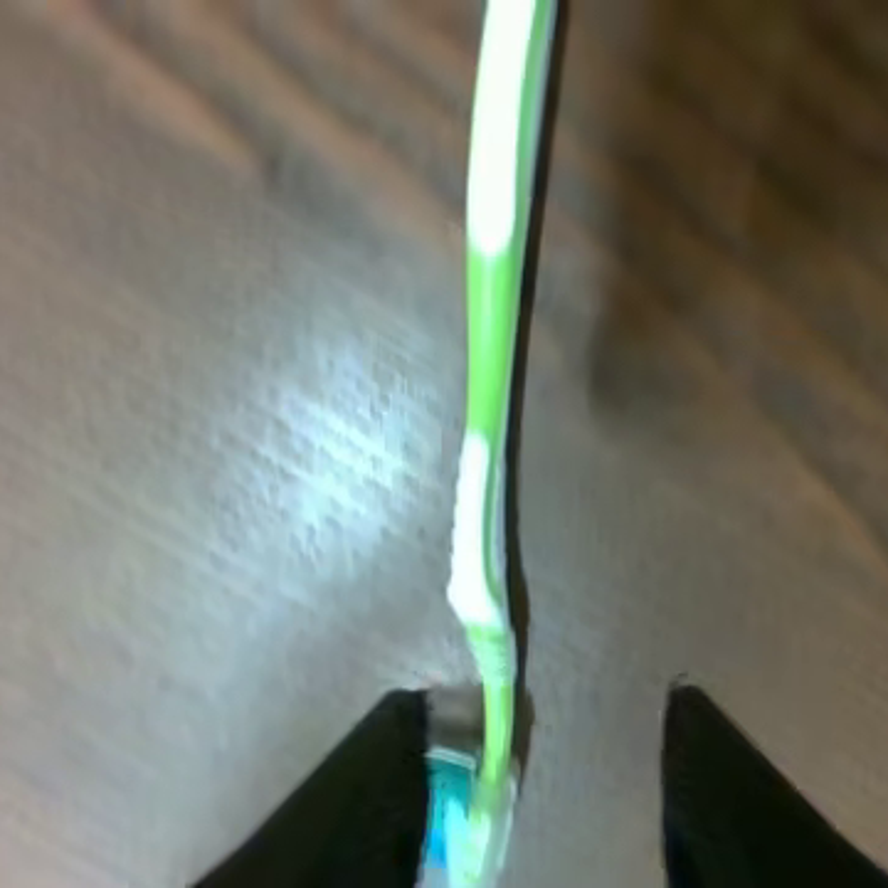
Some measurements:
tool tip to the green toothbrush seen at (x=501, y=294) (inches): 2.8
